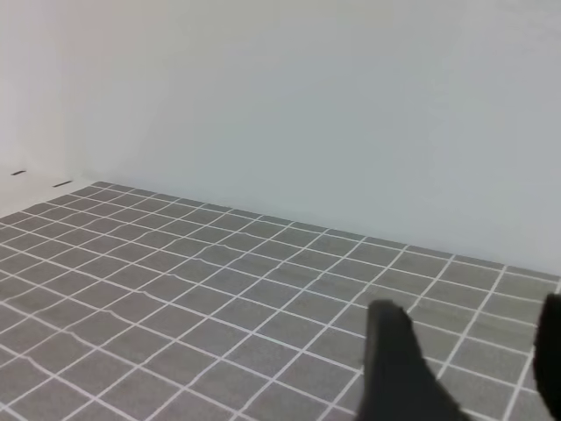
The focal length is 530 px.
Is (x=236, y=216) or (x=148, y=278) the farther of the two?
(x=236, y=216)

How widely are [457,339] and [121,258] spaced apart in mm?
344

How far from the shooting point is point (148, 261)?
0.556 metres

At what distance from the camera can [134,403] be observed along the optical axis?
35.5 centimetres

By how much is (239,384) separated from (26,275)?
291mm

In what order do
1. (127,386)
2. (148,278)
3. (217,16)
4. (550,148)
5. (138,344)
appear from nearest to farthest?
(127,386) → (138,344) → (550,148) → (148,278) → (217,16)

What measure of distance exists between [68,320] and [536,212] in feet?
1.380

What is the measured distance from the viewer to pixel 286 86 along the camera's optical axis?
58.1 cm

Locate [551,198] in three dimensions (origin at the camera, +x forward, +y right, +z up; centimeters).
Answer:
(47.0, 24.5, 2.3)

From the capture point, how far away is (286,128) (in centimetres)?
60.1

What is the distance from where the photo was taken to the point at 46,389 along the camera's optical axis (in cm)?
37.3

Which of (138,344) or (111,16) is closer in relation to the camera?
(138,344)

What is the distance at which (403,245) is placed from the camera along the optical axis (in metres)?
0.561

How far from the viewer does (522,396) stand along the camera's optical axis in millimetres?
343

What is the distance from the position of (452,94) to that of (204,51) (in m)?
0.293

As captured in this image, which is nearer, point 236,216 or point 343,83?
point 343,83

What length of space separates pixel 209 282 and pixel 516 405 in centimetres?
27.8

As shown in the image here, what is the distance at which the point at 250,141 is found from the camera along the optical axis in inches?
25.13

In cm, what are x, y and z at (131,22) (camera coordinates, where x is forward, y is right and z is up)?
(67.8, -17.6, 25.6)

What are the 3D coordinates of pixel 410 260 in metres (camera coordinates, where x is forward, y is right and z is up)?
(0.528, 0.138, -0.035)

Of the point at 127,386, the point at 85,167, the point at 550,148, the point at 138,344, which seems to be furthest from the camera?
the point at 85,167

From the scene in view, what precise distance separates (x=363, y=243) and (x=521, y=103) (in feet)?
0.665

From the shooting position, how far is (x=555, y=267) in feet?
1.603
